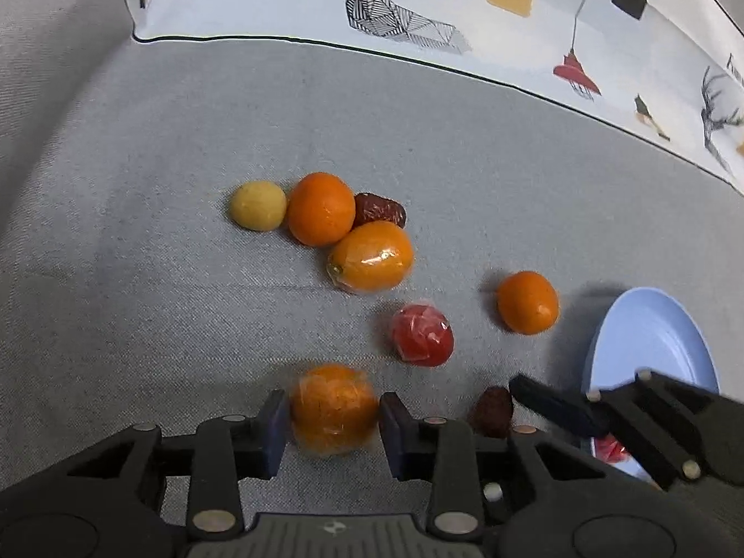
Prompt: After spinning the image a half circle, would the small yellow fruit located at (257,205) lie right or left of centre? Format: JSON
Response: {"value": "right"}

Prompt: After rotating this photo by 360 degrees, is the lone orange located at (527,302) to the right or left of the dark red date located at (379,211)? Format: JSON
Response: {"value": "right"}

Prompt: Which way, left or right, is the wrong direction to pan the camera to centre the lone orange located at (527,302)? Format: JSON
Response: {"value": "left"}

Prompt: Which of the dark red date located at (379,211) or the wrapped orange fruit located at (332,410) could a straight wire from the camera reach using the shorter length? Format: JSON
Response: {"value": "the wrapped orange fruit"}

